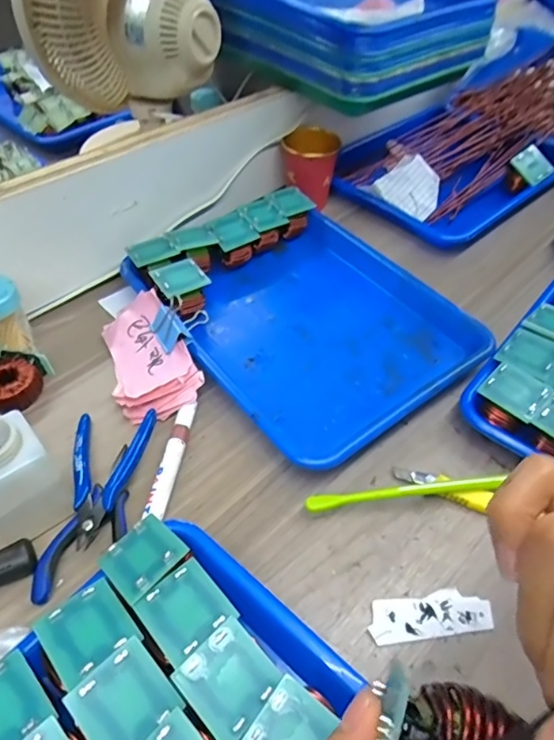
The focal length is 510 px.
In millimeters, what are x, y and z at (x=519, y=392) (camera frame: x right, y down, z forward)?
(201, 19, 426)

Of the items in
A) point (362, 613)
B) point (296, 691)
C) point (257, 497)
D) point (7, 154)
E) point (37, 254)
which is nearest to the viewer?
point (296, 691)

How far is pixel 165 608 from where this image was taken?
303mm

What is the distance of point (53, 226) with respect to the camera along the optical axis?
500mm

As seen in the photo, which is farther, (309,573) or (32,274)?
(32,274)

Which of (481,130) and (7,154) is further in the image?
(481,130)

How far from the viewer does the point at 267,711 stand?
26.9 cm

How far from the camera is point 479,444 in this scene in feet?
1.450

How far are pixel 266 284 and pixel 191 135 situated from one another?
0.182 metres

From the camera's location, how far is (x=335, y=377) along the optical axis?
19.52 inches

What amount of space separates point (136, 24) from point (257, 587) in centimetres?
56.5

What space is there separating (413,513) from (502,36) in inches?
35.24

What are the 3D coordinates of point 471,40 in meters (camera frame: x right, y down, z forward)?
(0.236, -0.400, 0.623)

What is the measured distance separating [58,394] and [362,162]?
0.674m

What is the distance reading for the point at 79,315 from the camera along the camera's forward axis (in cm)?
53.6

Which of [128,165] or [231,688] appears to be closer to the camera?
[231,688]

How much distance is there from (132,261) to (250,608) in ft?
1.165

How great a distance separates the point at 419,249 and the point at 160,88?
1.243 ft

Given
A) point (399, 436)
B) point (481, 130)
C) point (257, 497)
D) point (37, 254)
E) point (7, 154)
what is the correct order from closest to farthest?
point (257, 497) → point (399, 436) → point (37, 254) → point (7, 154) → point (481, 130)

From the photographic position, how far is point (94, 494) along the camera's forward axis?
1.255 ft

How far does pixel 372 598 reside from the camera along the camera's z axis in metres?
0.356

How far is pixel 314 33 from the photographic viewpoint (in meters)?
0.557

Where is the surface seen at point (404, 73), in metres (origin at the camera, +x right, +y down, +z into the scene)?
(0.143, -0.333, 0.577)
